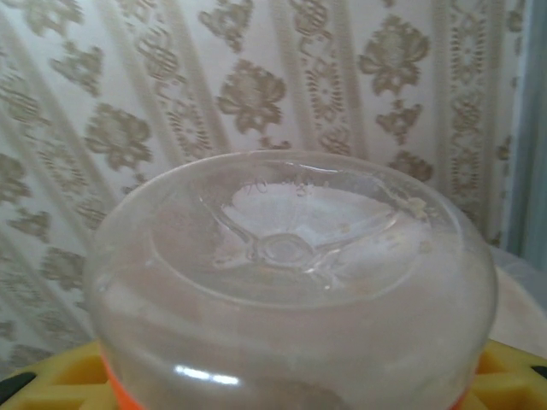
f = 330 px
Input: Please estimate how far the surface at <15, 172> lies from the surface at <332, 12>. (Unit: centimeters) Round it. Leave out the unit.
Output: 35
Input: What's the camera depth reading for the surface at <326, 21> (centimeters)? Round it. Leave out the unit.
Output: 30
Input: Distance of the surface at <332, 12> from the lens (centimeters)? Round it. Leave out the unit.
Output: 29
